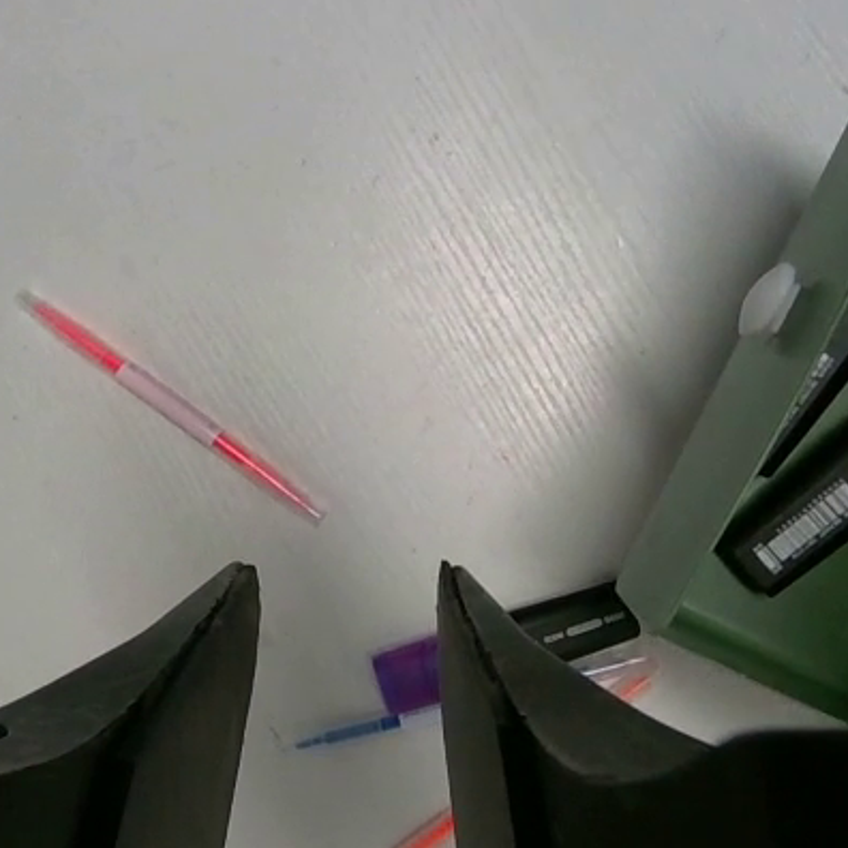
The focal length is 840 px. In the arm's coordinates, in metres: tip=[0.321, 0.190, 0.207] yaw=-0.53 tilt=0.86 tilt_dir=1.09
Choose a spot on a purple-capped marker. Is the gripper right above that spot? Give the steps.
Purple-capped marker: pixel (407, 669)
Going straight down, the gripper lands at: (394, 518)
Gap right in the image ≈ 0.007 m
Gap up in the image ≈ -0.060 m
Image right, in the arm's axes = (cos(yaw), sin(yaw)) = (cos(-0.53), sin(-0.53)) = (0.863, -0.506)
Image up, in the arm's axes = (-sin(yaw), cos(yaw)) = (0.506, 0.863)
Move = gap right * image right + gap up * image up = 0.007 * (0.863, -0.506) + (-0.060) * (0.506, 0.863) = (-0.024, -0.055) m
Target = tip + move = (0.321, 0.190) + (-0.024, -0.055) = (0.297, 0.135) m
Length of the move = sqrt((-0.024)^2 + (-0.055)^2) = 0.060 m
Lined up (within 0.02 m)? 0.060 >= 0.02, so no
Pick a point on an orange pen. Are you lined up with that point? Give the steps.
Orange pen: pixel (414, 844)
Going straight down, the gripper lands at: (394, 518)
Gap right in the image ≈ 0.010 m
Gap up in the image ≈ -0.136 m
Image right, in the arm's axes = (cos(yaw), sin(yaw)) = (cos(-0.53), sin(-0.53)) = (0.863, -0.506)
Image up, in the arm's axes = (-sin(yaw), cos(yaw)) = (0.506, 0.863)
Move = gap right * image right + gap up * image up = 0.010 * (0.863, -0.506) + (-0.136) * (0.506, 0.863) = (-0.060, -0.122) m
Target = tip + move = (0.321, 0.190) + (-0.060, -0.122) = (0.261, 0.068) m
Length of the move = sqrt((-0.060)^2 + (-0.122)^2) = 0.136 m
Lined up (within 0.02 m)? 0.136 >= 0.02, so no
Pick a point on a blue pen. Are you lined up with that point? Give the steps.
Blue pen: pixel (350, 729)
Going straight down, the gripper lands at: (394, 518)
Gap right in the image ≈ -0.017 m
Gap up in the image ≈ -0.088 m
Image right, in the arm's axes = (cos(yaw), sin(yaw)) = (cos(-0.53), sin(-0.53)) = (0.863, -0.506)
Image up, in the arm's axes = (-sin(yaw), cos(yaw)) = (0.506, 0.863)
Move = gap right * image right + gap up * image up = -0.017 * (0.863, -0.506) + (-0.088) * (0.506, 0.863) = (-0.059, -0.067) m
Target = tip + move = (0.321, 0.190) + (-0.059, -0.067) = (0.262, 0.123) m
Length of the move = sqrt((-0.059)^2 + (-0.067)^2) = 0.089 m
Lined up (within 0.02 m)? 0.089 >= 0.02, so no
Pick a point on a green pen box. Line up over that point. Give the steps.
Green pen box: pixel (716, 463)
Going straight down, the gripper lands at: (394, 518)
Gap right in the image ≈ 0.089 m
Gap up in the image ≈ 0.023 m
Image right, in the arm's axes = (cos(yaw), sin(yaw)) = (cos(-0.53), sin(-0.53)) = (0.863, -0.506)
Image up, in the arm's axes = (-sin(yaw), cos(yaw)) = (0.506, 0.863)
Move = gap right * image right + gap up * image up = 0.089 * (0.863, -0.506) + 0.023 * (0.506, 0.863) = (0.088, -0.025) m
Target = tip + move = (0.321, 0.190) + (0.088, -0.025) = (0.409, 0.165) m
Length of the move = sqrt(0.088^2 + (-0.025)^2) = 0.091 m
Lined up before the move (within 0.02 m)? 0.091 >= 0.02, so no
